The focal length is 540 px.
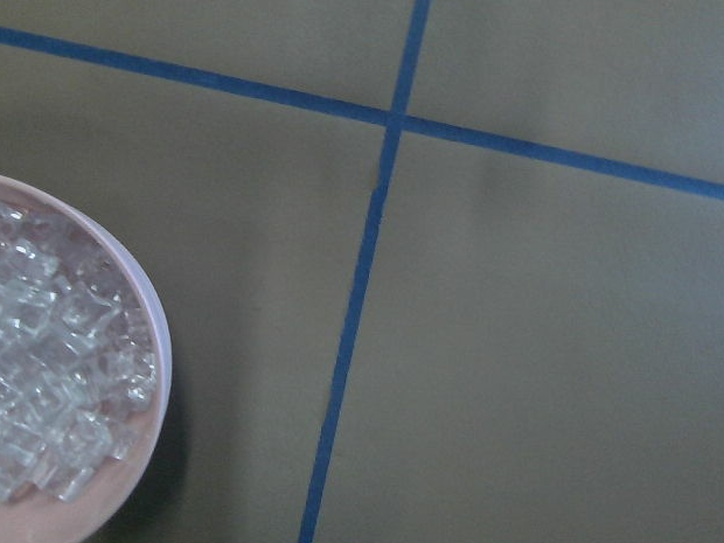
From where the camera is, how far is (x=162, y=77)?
0.340 metres

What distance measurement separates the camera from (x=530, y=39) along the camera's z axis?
34.8 cm

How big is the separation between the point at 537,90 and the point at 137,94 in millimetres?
256

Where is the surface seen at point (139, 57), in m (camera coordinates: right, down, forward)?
(-0.140, -0.134, 0.338)

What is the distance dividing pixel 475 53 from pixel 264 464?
12.01 inches

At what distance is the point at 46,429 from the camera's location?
29.6cm

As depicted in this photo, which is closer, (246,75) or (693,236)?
(246,75)

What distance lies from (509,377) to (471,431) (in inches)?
1.78

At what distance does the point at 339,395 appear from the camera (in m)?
0.364

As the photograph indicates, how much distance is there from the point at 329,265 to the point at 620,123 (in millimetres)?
214

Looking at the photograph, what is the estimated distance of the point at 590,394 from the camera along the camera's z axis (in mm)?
371

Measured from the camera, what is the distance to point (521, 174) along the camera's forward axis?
1.165ft

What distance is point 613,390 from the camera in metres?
0.372

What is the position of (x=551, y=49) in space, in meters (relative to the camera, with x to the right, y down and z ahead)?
(0.123, -0.144, 0.349)

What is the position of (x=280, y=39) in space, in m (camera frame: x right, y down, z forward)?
(-0.051, -0.147, 0.341)

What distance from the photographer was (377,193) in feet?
1.156

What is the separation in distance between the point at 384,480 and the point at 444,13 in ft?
1.022

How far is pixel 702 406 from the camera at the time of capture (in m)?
0.375

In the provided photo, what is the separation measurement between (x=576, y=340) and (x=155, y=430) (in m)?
0.269
